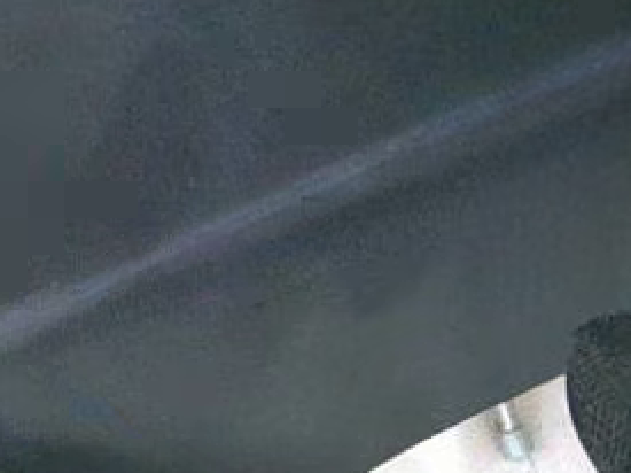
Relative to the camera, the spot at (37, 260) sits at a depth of 19.1 cm.
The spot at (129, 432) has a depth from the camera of 19.6 cm.
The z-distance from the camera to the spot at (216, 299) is 19.0 cm.
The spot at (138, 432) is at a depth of 19.7 cm.
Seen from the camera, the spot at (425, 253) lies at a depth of 19.9 cm.
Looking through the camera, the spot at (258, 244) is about 18.7 cm away.
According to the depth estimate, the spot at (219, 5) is 21.4 cm from the camera.
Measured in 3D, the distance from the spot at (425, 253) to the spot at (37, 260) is 8.1 cm.
